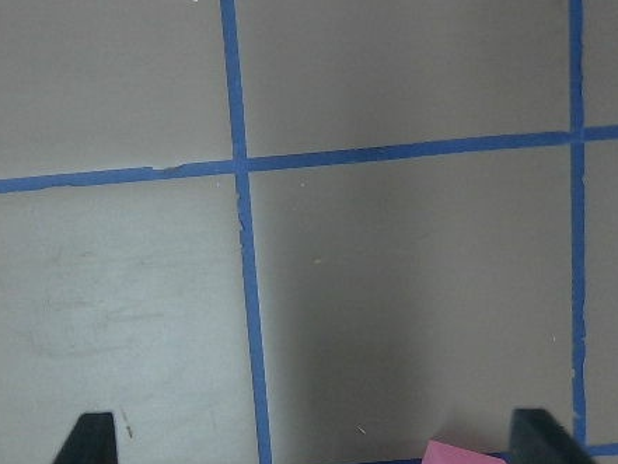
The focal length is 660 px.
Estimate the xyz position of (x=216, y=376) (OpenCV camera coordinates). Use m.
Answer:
(-0.069, 0.108, 0.483)

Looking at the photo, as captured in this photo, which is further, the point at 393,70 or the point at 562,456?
the point at 393,70

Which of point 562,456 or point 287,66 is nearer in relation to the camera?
point 562,456

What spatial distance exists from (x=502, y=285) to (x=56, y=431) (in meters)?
0.35

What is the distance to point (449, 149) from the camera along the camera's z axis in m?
0.48

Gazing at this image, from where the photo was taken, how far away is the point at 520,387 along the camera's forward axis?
0.50m

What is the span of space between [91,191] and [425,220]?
24.1 centimetres

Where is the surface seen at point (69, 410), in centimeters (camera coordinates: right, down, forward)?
(-18.1, 13.5, 47.9)

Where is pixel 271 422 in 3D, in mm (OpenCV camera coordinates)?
(-29, 144, 489)

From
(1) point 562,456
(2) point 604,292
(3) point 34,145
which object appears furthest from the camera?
(2) point 604,292

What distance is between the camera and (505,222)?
483 mm

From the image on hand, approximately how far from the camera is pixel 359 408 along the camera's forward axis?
492mm

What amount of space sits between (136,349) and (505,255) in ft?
0.92

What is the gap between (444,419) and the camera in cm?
49.6

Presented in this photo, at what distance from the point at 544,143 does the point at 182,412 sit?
0.33m

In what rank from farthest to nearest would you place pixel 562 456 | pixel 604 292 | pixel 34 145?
1. pixel 604 292
2. pixel 34 145
3. pixel 562 456

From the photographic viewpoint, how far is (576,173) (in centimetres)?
48.3

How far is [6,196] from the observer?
461 millimetres

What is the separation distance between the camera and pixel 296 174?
47.1 cm

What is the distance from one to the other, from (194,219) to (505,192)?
224 mm

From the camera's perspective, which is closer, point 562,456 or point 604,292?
point 562,456

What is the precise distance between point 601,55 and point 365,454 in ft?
1.09

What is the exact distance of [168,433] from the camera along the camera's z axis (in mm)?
486
